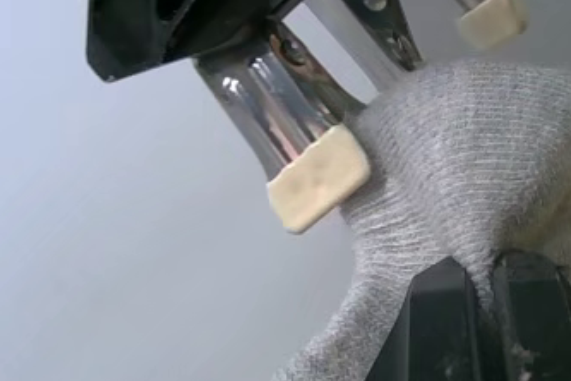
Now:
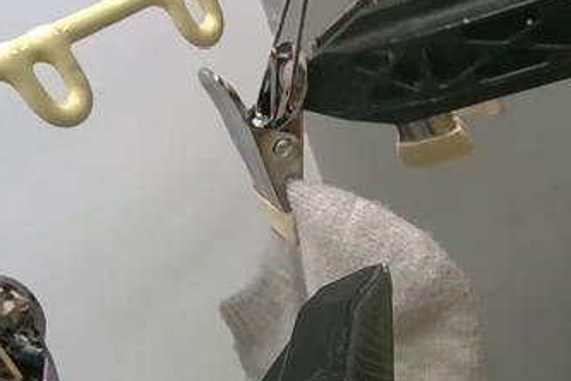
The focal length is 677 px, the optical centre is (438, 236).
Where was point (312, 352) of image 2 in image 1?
on the gripper
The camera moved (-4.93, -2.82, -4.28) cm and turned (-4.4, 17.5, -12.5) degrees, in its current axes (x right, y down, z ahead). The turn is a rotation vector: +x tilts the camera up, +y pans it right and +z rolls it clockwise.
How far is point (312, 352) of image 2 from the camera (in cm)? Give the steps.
Match in image 1: it moves with the camera, so can't triangulate
Depth by eye ≈ 7.8 cm
